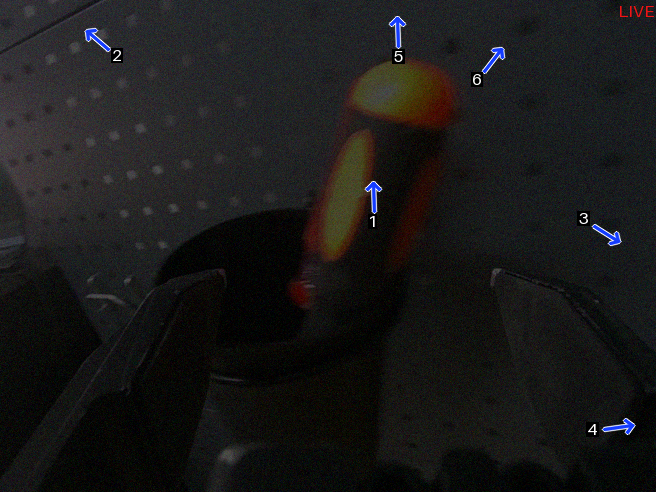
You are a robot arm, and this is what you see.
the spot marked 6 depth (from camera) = 0.13 meters
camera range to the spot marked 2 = 0.20 meters
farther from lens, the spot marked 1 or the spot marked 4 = the spot marked 1
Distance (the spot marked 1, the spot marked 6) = 0.07 meters
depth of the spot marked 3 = 0.14 meters
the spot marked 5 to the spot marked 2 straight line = 0.16 meters
